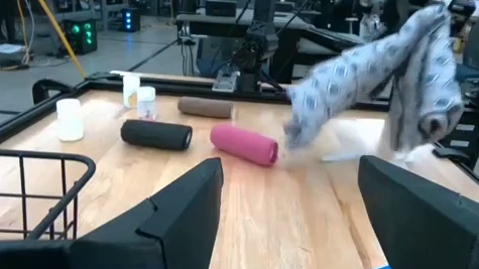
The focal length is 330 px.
Is the pink roll seen at x=244, y=143 too far for the gripper's fingertips, given they can travel 820 mm at most?
No

To get the pink roll seen at x=244, y=143 over to the gray towel seen at x=407, y=57, would it have to go right or left in the image?
right

The black roll seen at x=145, y=133: which way does the pink roll seen at x=244, y=143 have to move to get there, right or left?
left

I need the image direction: is the gray towel seen at x=407, y=57 up or down from the black roll seen at x=145, y=133 in this shot?
up

Would the fingertips end up beyond the gray towel seen at x=407, y=57 if the gripper moved forward exactly 200 mm?
No

